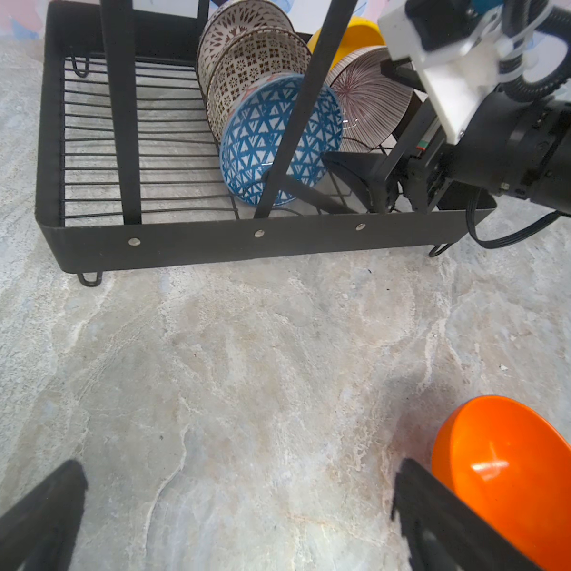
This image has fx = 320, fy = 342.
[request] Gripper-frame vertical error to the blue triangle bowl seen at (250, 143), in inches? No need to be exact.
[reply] up 3 in
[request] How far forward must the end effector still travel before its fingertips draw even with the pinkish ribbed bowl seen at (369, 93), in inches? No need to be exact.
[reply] approx. 15 in
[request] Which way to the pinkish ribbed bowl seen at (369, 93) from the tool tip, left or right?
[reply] right
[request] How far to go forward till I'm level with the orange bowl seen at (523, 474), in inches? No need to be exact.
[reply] approx. 4 in
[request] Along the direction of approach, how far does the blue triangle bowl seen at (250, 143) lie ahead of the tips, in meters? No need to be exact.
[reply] approx. 0.25 m
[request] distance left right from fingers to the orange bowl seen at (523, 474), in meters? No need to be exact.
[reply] right 0.22 m
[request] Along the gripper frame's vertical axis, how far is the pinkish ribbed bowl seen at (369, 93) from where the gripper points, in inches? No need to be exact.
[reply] up 5 in
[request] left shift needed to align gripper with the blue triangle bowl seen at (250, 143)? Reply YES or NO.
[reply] NO
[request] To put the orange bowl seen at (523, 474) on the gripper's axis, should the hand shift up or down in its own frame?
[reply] down
